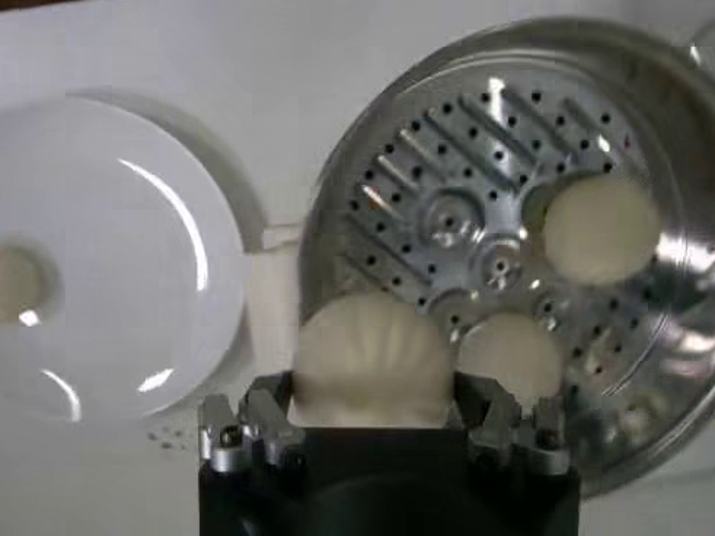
Relative to the camera, the surface at x=616, y=274 sits at a depth of 32.3 cm.
Comparing how far the surface at x=115, y=188 and the surface at x=475, y=372 are from the camera, the farther is the surface at x=115, y=188.
The distance between the camera and the surface at x=101, y=466 comes out to 52.3 cm.
The surface at x=396, y=45 is more remote from the camera than the surface at x=501, y=276 by 10.0 cm.
From the lens, the surface at x=364, y=243 is about 34.5 cm away.
